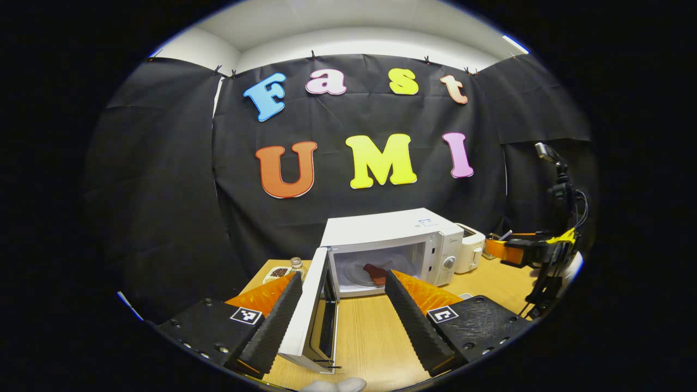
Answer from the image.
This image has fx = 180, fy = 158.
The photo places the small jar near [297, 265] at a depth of 37.5 centimetres.
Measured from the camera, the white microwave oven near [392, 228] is 45.6 centimetres away.
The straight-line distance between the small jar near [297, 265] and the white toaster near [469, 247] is 52.2 centimetres.
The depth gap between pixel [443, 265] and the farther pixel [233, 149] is 29.1 centimetres.
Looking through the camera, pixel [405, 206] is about 82.8 centimetres away.
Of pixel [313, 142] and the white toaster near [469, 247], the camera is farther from pixel [313, 142].
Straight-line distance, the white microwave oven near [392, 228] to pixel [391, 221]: 7.4 centimetres.
